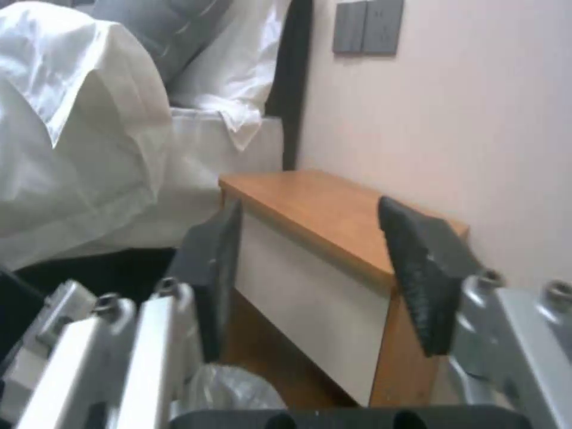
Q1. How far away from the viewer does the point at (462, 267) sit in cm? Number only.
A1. 8

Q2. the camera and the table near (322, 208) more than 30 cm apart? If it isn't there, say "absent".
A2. Yes

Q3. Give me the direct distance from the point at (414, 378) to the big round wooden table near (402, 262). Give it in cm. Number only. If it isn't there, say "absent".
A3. absent

